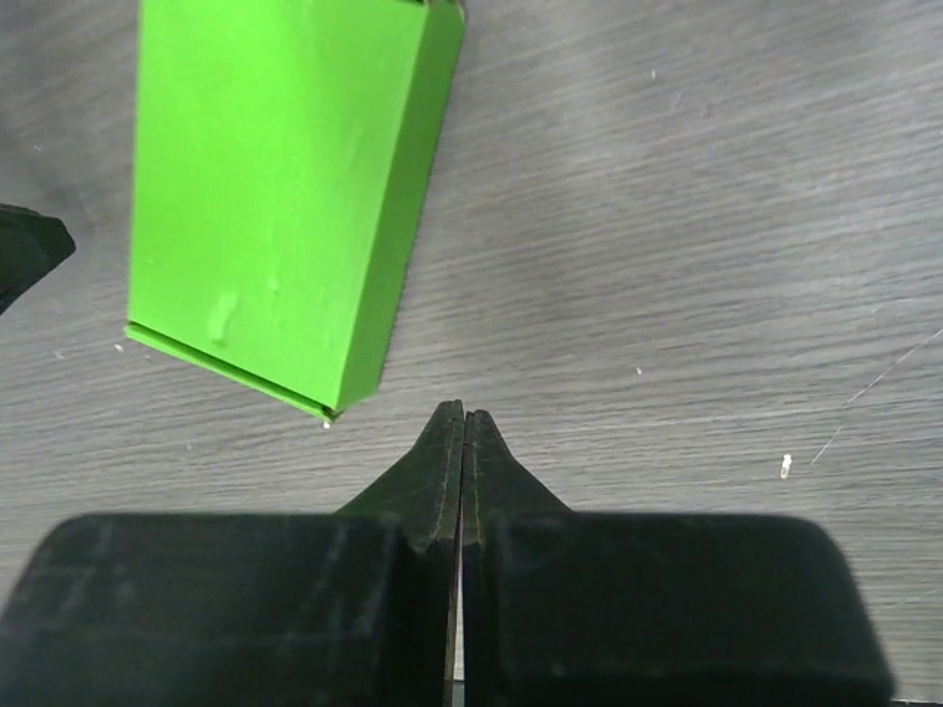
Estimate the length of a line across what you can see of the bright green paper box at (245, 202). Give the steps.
Actual size: about 8.8 cm
Endpoints: (134, 198), (420, 210)
Size in the image = sqrt((420 - 134)^2 + (210 - 198)^2) = 286 px
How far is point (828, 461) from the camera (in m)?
0.173
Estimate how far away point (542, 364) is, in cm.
18.7
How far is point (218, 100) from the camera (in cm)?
15.7
